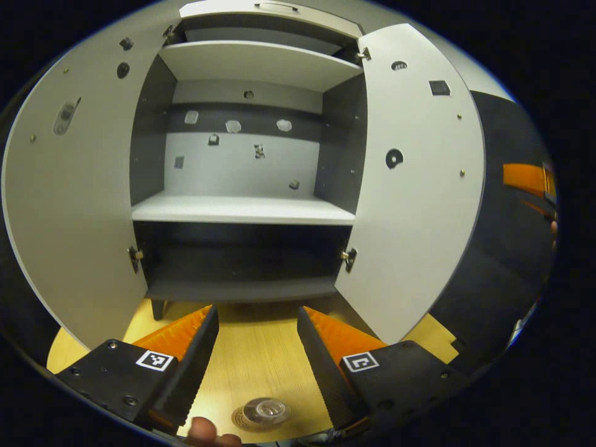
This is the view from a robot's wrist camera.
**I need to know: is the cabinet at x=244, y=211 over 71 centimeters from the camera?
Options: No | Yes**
No

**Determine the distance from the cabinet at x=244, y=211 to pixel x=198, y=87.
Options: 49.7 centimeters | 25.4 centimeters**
49.7 centimeters

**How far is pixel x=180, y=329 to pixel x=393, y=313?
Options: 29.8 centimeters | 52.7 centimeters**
29.8 centimeters

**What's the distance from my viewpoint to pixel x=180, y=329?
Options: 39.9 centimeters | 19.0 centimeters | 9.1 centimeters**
9.1 centimeters

